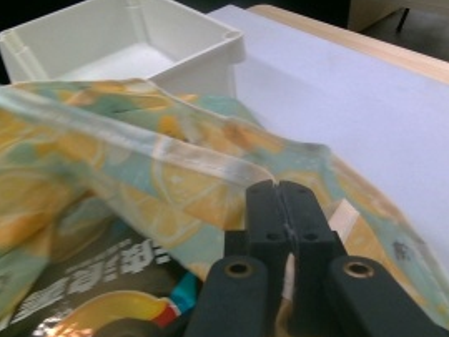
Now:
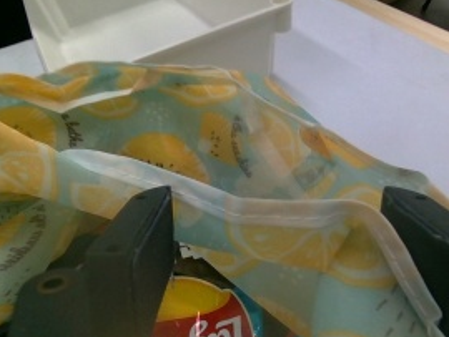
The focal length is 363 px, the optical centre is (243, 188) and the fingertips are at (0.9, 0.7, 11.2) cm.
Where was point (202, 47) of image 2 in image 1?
[166, 81]
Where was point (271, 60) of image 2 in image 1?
[233, 89]
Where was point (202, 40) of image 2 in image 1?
[164, 75]
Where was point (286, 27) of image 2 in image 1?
[241, 58]
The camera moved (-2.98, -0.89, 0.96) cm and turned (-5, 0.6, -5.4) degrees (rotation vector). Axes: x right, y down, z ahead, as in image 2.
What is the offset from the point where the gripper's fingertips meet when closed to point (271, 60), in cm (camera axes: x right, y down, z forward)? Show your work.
Same point in image 1: (233, 89)
Lens distortion: small
Corrected for the turn = (233, 89) rotated by (5, -0.6, 5.4) degrees = (240, 53)
Parallax in x = 240 - 271 = -31 px
Pixels from centre = 240 - 243 = -3 px
Depth = (focal length * move right - pixels from centre * move ahead) / parallax = (363 * (-2.98) - (-3) * 0.96) / (-31) = (-1081.74 - (-2.88)) / (-31) = -1078.86 / (-31) = 34.8 cm
Right of the camera = (x - centre x) * depth / focal length = (271 - 243) * 34.8 / 363 = 2.7 cm
Down from the camera = (y - centre y) * depth / focal length = (60 - 188) * 34.8 / 363 = -12.3 cm
Offset = (right, down, depth) - fingertips = (2.7, -12.3, 34.8) - (0.9, 0.7, 11.2) = (1.8, -13.0, 23.6) cm
If I closed now, would that point be between the fingertips? no
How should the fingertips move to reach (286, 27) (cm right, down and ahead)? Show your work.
Same point in image 1: (241, 58)
Lens distortion: small
Corrected for the turn = (241, 58) rotated by (5, -0.6, 5.4) degrees = (251, 21)
Parallax in x = 251 - 286 = -35 px
Pixels from centre = 251 - 243 = 8 px
Depth = (focal length * move right - pixels from centre * move ahead) / parallax = (363 * (-2.98) - 8 * 0.96) / (-35) = (-1081.74 - 7.68) / (-35) = -1089.42 / (-35) = 31.1 cm
Right of the camera = (x - centre x) * depth / focal length = (286 - 243) * 31.1 / 363 = 3.7 cm
Down from the camera = (y - centre y) * depth / focal length = (27 - 188) * 31.1 / 363 = -13.8 cm
Offset = (right, down, depth) - fingertips = (3.7, -13.8, 31.1) - (0.9, 0.7, 11.2) = (2.8, -14.5, 19.9) cm
If I closed now, would that point be between the fingertips? no
